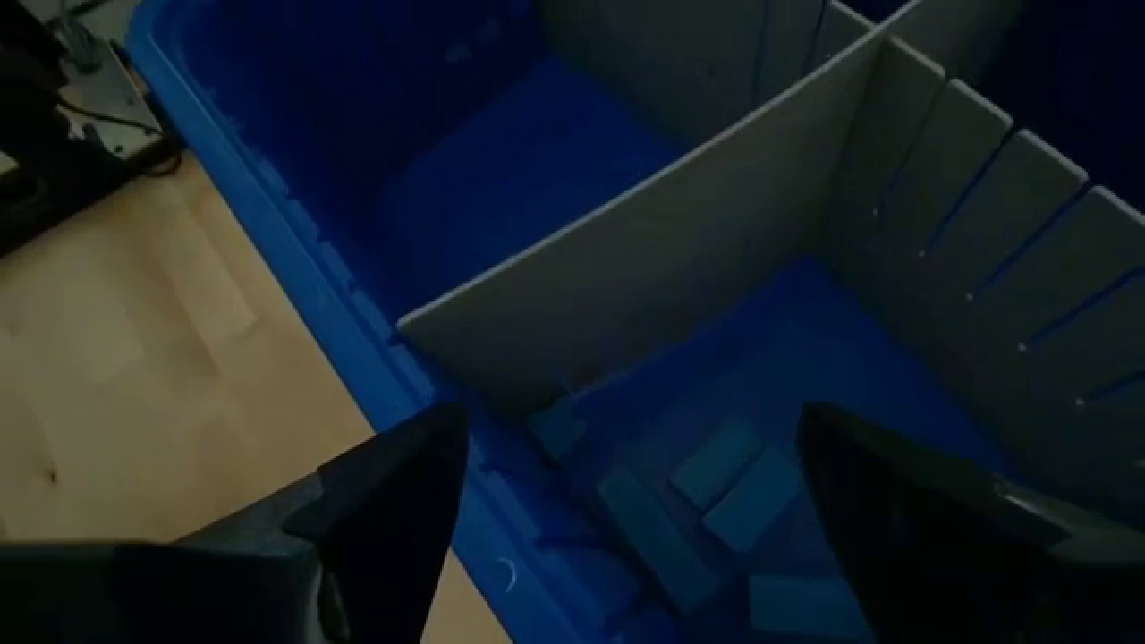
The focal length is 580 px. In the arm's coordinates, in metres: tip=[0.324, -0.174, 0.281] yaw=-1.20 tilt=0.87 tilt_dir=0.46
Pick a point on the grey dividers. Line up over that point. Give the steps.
Grey dividers: at (716, 269)
Where the gripper would land: (641, 573)
Gap right in the picture ≈ 0.051 m
Gap up in the picture ≈ 0.155 m
Picture right, in the arm's axes = (cos(yaw), sin(yaw)) = (cos(-1.20), sin(-1.20)) = (0.362, -0.932)
Picture up, in the arm's axes = (-sin(yaw), cos(yaw)) = (0.932, 0.362)
Move = gap right * picture right + gap up * picture up = 0.051 * (0.362, -0.932) + 0.155 * (0.932, 0.362) = (0.163, 0.009) m
Target = tip + move = (0.324, -0.174) + (0.163, 0.009) = (0.487, -0.165) m
Distance to move = sqrt(0.163^2 + 0.009^2) = 0.163 m
Lined up to begin with (within 0.02 m)? 0.163 >= 0.02, so no
